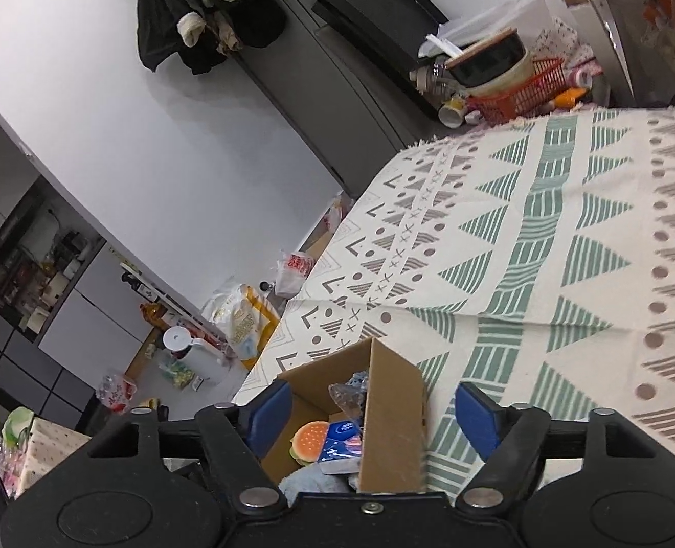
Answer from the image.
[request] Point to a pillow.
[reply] There isn't a pillow in this view.
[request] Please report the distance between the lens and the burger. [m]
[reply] about 0.376 meters
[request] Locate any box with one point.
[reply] (395,418)
